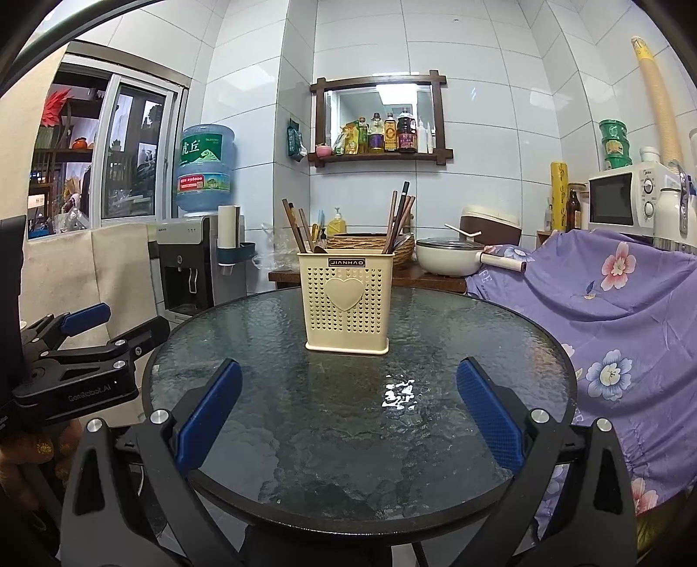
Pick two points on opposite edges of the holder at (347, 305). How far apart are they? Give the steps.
True size ≈ 13.3 cm
Edge pixels: (302, 302), (390, 302)
Size in pixels = 390 - 302 = 88 px
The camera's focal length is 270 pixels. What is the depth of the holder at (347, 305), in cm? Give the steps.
Distance from the camera = focal length × true size / size in pixels = 270 × 13.3 / 88 = 40.8 cm
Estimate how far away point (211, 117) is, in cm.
111.1
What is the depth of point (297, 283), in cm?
110.2
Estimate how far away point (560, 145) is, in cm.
102.4
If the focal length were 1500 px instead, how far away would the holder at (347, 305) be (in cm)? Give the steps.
Distance from the camera = focal length × true size / size in pixels = 1500 × 13.3 / 88 = 226.7 cm
